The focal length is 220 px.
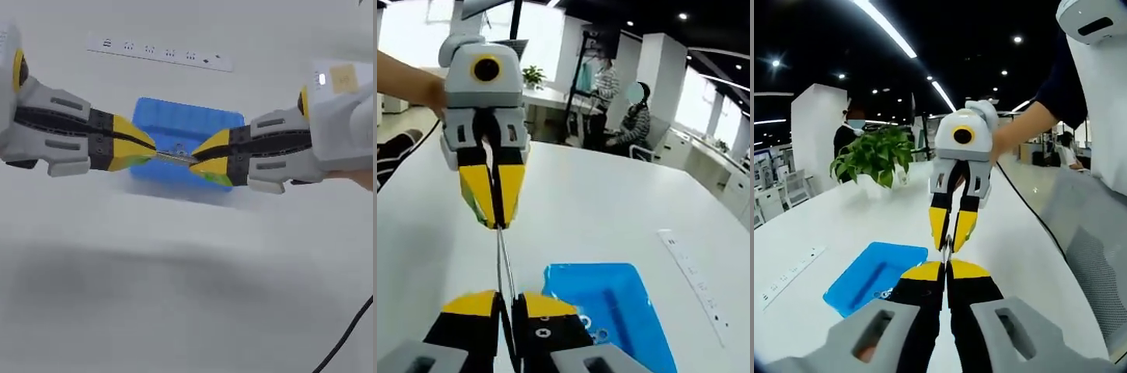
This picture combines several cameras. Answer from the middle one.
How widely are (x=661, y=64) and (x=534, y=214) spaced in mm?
4288

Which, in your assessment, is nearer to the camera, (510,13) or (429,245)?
(429,245)

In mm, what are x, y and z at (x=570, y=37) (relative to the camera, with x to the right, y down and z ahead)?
(331, -3012, 3758)

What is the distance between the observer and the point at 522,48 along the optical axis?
68.3 cm

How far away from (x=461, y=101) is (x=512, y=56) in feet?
0.212

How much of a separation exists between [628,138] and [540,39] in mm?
3081

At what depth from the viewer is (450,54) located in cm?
16.5

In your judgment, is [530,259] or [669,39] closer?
[530,259]

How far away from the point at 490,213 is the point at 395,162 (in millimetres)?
819

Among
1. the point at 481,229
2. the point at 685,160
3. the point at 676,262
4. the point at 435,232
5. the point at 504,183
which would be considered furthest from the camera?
the point at 685,160

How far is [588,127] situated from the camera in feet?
8.045

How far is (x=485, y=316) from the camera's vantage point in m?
0.073

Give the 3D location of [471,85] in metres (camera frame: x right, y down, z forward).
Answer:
(-0.079, -0.094, 0.172)

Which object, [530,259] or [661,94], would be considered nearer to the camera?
[530,259]

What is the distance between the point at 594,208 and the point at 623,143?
1.732m

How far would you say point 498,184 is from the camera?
0.506 ft

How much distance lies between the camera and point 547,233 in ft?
1.159

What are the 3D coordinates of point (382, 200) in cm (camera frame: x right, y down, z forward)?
(-31.0, 2.2, 28.5)

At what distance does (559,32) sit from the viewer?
3.657 metres

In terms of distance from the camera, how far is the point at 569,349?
0.194ft

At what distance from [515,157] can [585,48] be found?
6.492ft

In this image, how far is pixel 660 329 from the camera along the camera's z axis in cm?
18.4

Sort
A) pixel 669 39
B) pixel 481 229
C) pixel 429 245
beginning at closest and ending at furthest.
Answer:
pixel 429 245 < pixel 481 229 < pixel 669 39
